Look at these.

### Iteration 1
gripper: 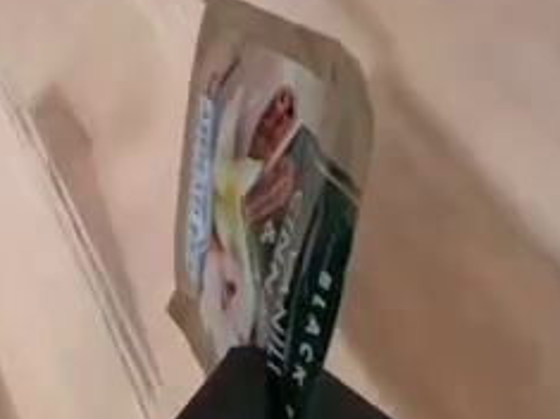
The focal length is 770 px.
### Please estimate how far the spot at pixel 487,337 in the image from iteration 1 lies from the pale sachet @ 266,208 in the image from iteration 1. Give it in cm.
5.8cm

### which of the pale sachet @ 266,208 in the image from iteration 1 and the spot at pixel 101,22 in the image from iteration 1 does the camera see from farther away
the spot at pixel 101,22 in the image from iteration 1


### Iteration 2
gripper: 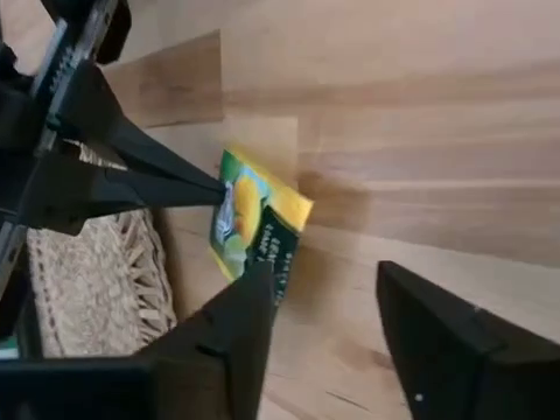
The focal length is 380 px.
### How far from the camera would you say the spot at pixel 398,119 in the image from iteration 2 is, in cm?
12.6cm

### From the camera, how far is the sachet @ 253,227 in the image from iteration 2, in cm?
17.5cm

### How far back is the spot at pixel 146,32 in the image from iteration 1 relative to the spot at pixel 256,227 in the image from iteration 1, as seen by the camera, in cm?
8.7cm

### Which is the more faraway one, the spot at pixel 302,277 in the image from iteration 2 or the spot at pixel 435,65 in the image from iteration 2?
the spot at pixel 302,277 in the image from iteration 2

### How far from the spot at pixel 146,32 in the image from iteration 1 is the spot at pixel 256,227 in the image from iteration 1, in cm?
10.4cm

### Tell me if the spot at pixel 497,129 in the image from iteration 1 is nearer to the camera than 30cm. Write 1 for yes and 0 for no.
1

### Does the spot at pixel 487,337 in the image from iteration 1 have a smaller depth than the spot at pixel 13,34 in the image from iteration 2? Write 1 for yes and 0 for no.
1

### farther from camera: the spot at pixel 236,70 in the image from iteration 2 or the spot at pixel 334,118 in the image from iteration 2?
the spot at pixel 236,70 in the image from iteration 2

